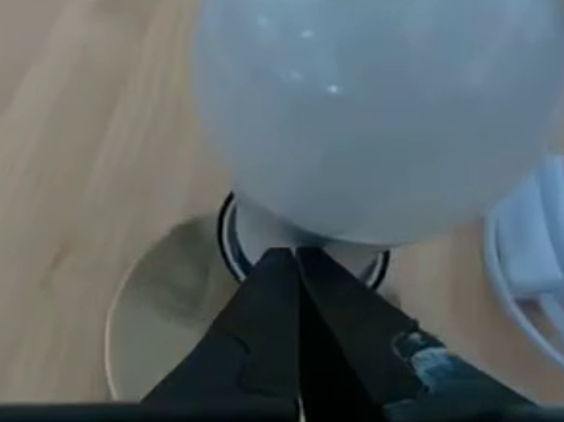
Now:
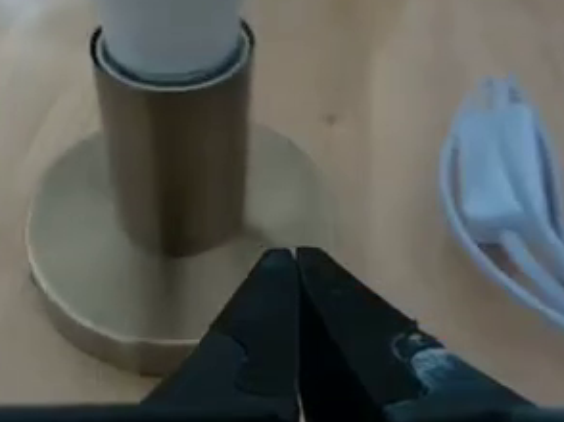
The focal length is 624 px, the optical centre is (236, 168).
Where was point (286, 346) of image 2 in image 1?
on the gripper
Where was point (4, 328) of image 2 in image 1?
[96, 334]
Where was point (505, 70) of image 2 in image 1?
hidden
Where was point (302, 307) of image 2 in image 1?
on the gripper
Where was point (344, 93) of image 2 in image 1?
hidden
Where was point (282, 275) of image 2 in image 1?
on the gripper
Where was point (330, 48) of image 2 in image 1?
hidden
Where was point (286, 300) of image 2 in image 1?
on the gripper
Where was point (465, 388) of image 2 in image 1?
on the gripper
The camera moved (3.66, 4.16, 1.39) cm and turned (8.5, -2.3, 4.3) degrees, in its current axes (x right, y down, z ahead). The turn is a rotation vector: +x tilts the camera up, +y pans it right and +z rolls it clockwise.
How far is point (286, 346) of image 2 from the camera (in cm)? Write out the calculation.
Same point in image 1: it moves with the camera, so can't triangulate
Depth by eye ≈ 7.0 cm
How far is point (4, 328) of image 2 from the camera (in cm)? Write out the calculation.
Same point in image 1: (96, 334)
Lens distortion: small
Corrected for the turn = (96, 334) rotated by (-8.5, 2.3, -4.3) degrees = (132, 446)
Disparity in x = 132 − 4 = 128 px
Pixels from centre = 132 − 236 = -104 px
Depth = (focal length × move right − pixels from centre × move ahead) ÷ disparity = (624 × 3.66 − (-104) × 1.39) ÷ 128 = (2283.84 − (-144.56)) ÷ 128 = 2428.4 ÷ 128 = 19.0 cm
